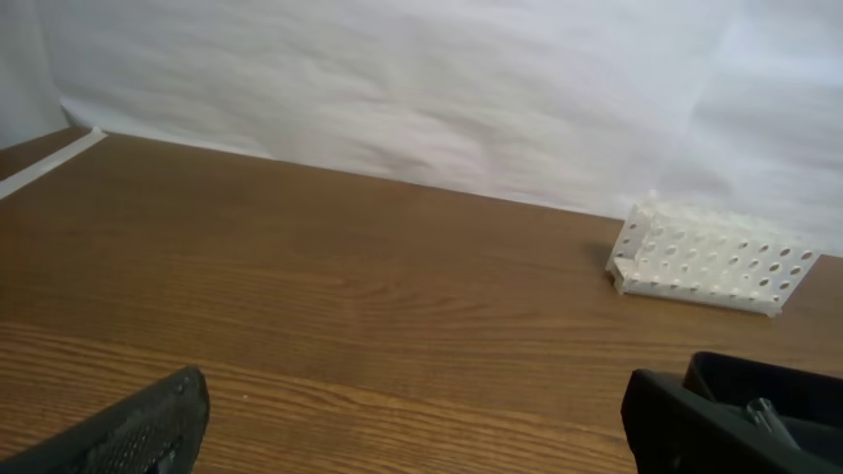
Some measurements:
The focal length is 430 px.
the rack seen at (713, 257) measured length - 20.0 cm
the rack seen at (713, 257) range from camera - 44.2 cm
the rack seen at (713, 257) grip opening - 10.2 cm
